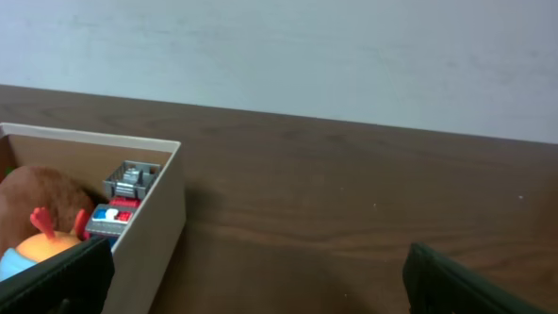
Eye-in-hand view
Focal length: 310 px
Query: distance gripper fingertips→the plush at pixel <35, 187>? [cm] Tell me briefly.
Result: Roughly 22.5 cm.
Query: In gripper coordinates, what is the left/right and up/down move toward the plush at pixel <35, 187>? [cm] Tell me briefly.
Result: Go 17.3 cm left and 5.3 cm down.
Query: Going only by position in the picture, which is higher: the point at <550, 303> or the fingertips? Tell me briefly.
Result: The fingertips are higher in the picture.
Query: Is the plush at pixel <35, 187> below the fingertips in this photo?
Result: No.
